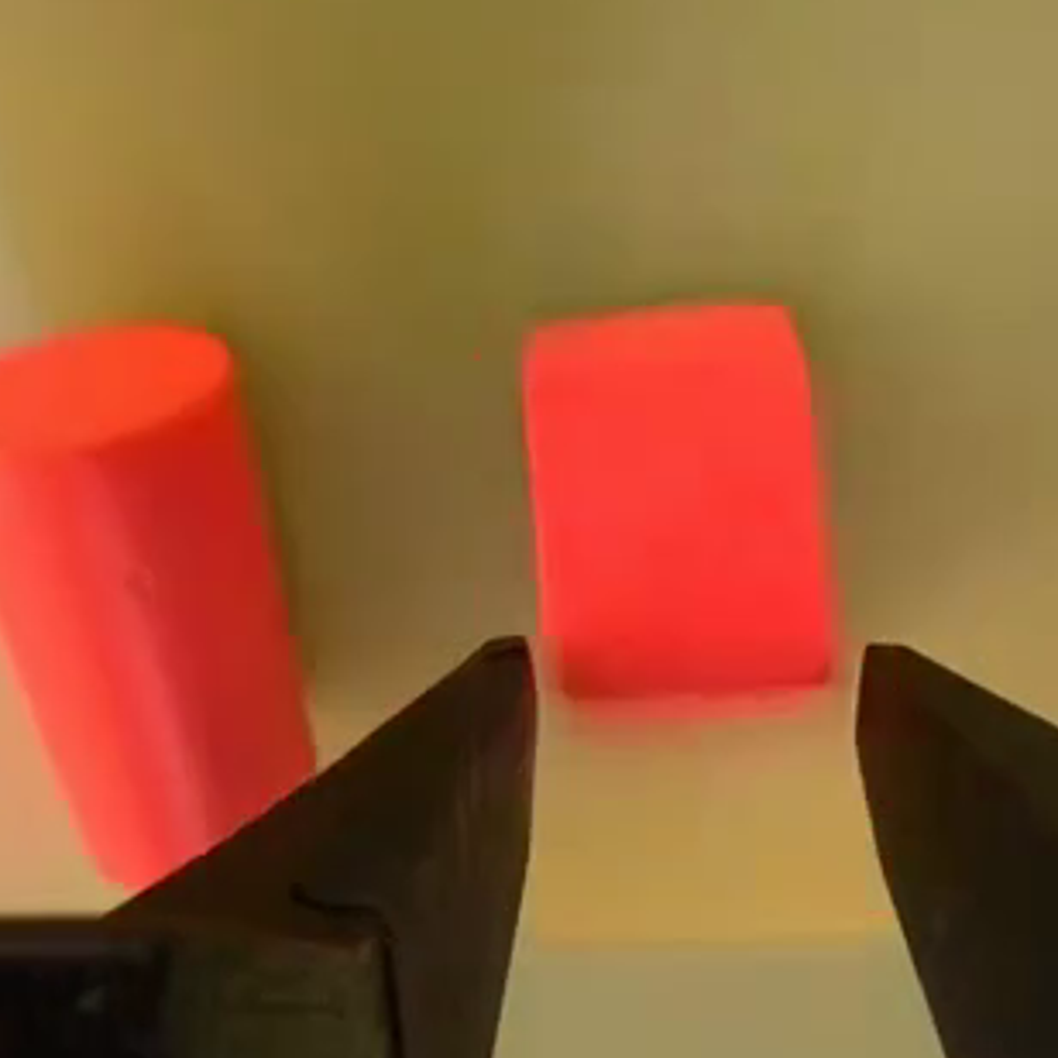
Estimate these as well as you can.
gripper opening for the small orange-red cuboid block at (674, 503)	0.027m
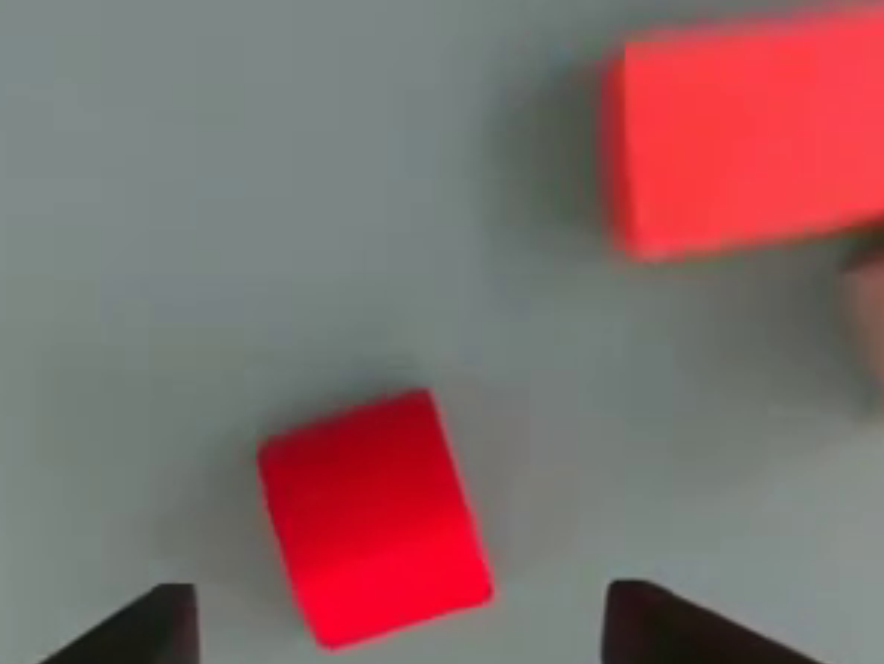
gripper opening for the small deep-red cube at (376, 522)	0.030m
